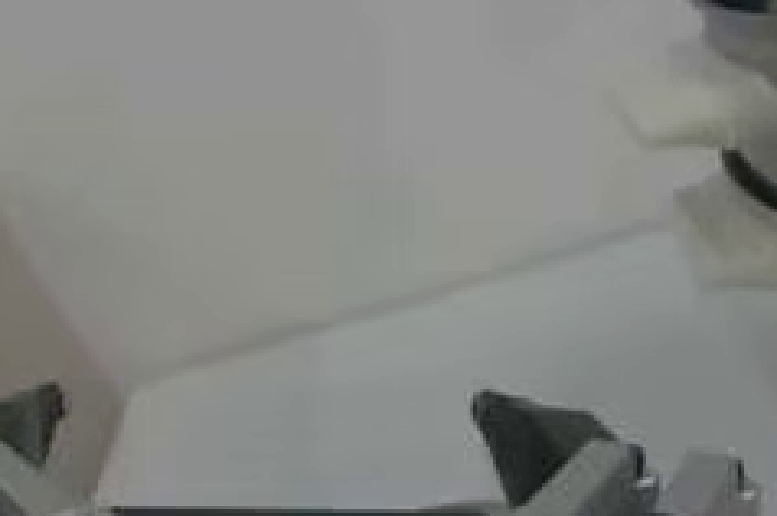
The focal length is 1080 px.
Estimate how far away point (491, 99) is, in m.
0.701
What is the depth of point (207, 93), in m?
0.723
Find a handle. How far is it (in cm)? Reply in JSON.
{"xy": [739, 246], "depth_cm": 39.4}
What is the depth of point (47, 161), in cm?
74.8
